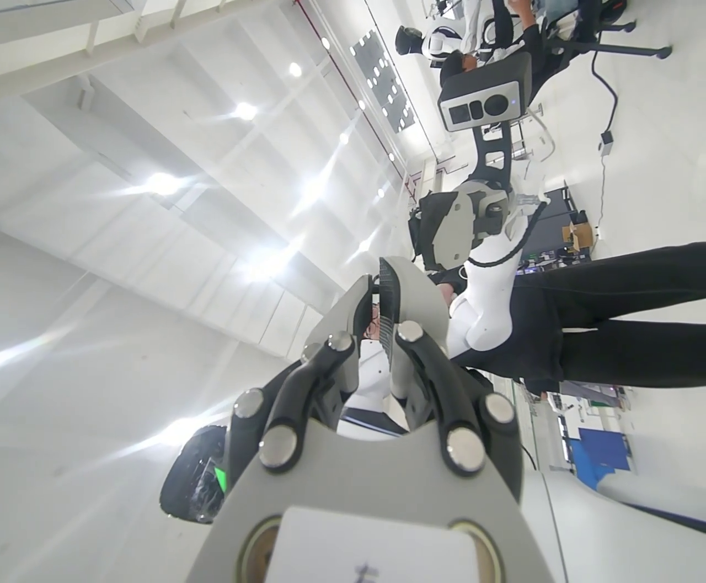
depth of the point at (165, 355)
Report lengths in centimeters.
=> 342.4 centimeters
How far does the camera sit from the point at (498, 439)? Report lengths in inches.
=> 2.5 inches
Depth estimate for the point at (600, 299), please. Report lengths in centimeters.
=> 66.4 centimeters
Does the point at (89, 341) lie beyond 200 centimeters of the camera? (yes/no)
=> yes
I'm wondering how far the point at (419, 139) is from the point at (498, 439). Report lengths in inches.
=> 323.0 inches
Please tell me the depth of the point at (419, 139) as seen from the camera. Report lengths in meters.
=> 7.152 meters
